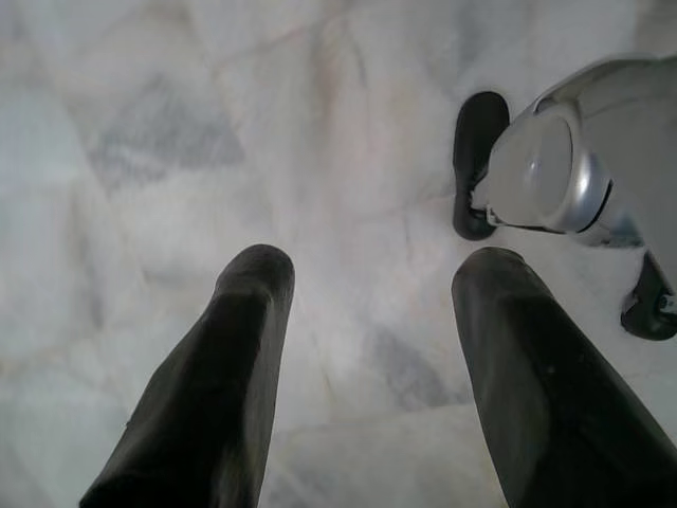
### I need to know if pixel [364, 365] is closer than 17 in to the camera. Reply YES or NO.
NO

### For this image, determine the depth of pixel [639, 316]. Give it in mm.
Looks like 569 mm.

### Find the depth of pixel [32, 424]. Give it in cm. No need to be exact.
That's 80 cm.

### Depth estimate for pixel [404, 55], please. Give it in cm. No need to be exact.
55 cm or so.

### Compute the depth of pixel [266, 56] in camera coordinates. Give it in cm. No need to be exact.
It's about 58 cm away.

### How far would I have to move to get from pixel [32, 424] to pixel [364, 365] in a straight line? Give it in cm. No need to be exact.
Roughly 65 cm.

